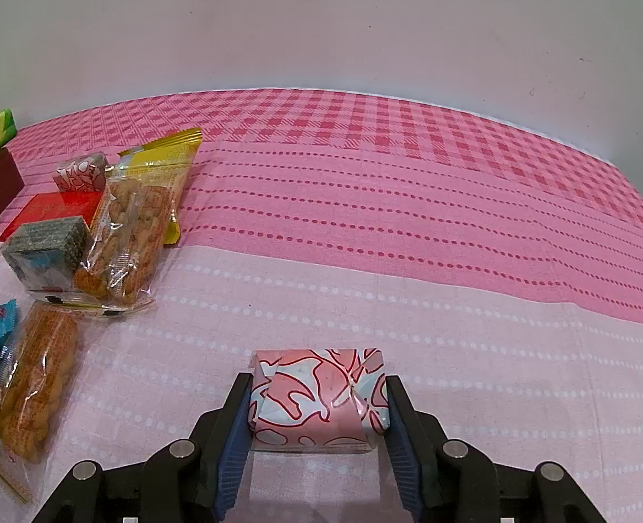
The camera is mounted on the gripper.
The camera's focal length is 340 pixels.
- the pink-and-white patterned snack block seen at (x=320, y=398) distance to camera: 9.7 centimeters.
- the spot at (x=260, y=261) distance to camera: 16.9 centimeters.
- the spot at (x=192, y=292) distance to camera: 15.4 centimeters.
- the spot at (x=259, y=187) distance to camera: 21.8 centimeters.
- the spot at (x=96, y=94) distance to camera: 40.0 centimeters.
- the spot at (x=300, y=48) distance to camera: 35.0 centimeters.
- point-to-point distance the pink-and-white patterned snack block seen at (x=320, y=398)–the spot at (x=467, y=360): 7.3 centimeters.
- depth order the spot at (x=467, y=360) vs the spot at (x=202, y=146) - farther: The spot at (x=202, y=146).
